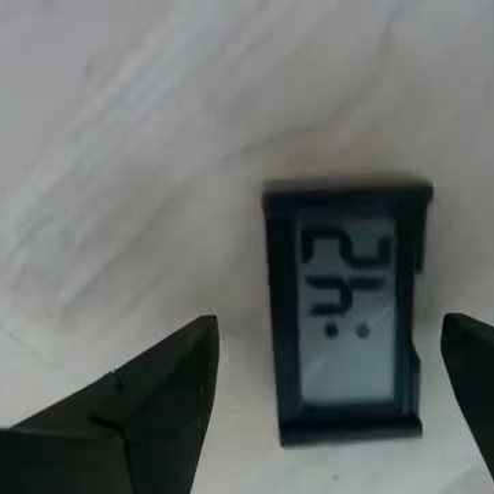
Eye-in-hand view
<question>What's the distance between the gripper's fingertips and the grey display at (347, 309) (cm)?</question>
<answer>1.1</answer>
